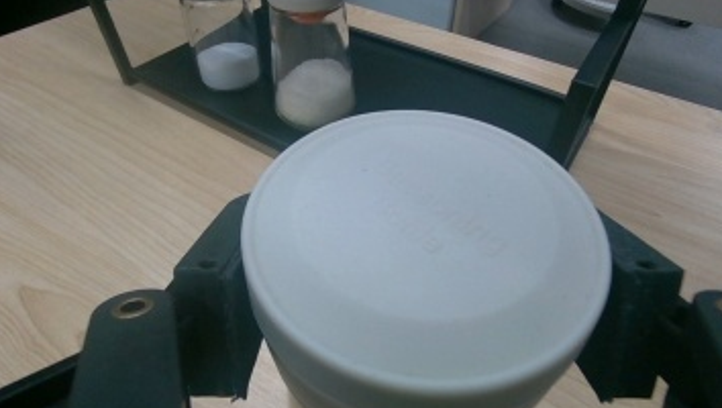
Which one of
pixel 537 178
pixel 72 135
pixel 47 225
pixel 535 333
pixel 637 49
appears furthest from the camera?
pixel 637 49

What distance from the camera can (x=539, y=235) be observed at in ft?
0.243

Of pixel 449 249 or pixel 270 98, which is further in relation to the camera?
pixel 270 98

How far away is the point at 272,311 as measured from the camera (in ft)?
0.214

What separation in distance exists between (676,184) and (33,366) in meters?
0.470

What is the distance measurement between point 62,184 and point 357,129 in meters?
0.340

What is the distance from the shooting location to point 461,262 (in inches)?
2.77

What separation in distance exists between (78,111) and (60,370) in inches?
16.64

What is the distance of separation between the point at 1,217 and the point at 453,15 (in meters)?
1.684

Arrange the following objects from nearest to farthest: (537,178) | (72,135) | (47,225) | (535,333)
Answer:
(535,333)
(537,178)
(47,225)
(72,135)

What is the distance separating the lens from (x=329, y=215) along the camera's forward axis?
0.077 metres

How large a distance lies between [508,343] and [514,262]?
0.047ft

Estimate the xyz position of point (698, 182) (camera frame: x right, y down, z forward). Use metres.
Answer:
(0.284, -0.018, 0.367)

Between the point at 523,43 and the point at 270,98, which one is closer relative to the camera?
the point at 270,98

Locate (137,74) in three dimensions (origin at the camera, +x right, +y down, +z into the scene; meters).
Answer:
(-0.217, -0.126, 0.428)

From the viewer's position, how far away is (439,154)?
0.088 meters

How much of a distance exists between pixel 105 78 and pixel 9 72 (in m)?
0.100

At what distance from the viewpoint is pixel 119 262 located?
0.295m

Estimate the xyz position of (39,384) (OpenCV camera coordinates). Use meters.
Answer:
(-0.046, 0.026, 0.064)

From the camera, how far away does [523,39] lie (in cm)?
191.2

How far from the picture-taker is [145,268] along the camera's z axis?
293 mm

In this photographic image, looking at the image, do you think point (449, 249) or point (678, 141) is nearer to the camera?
point (449, 249)

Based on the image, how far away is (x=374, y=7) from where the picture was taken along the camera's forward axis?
1.847 meters
